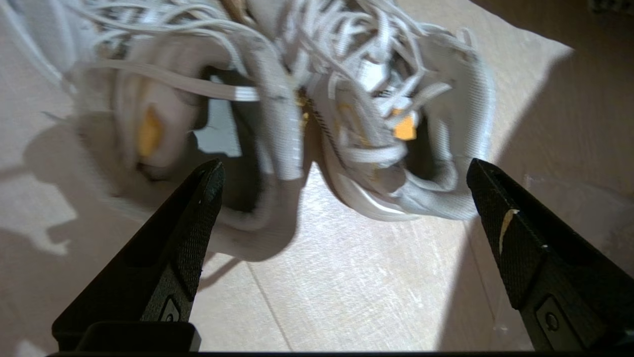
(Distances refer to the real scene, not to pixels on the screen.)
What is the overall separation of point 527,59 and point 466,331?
0.952 feet

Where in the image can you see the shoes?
[279,112]

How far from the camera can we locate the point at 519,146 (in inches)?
13.19

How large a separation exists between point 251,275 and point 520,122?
310mm

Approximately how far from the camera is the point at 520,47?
0.321 m

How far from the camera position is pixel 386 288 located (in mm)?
313

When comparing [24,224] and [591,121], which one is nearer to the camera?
[24,224]

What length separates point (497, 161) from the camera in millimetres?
329

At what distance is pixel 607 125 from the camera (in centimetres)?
35.5

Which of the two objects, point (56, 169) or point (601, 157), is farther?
point (601, 157)

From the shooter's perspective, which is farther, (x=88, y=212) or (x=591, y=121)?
(x=591, y=121)

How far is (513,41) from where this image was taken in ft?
1.045

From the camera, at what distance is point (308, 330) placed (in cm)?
29.5

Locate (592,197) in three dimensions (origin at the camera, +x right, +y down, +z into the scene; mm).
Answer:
(313, 21, 359)

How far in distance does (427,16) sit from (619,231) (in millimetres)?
337

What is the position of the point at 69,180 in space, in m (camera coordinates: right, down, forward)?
(-0.179, 0.001, 0.232)

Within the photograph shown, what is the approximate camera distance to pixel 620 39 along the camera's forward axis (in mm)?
347

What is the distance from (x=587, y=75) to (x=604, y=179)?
119 mm
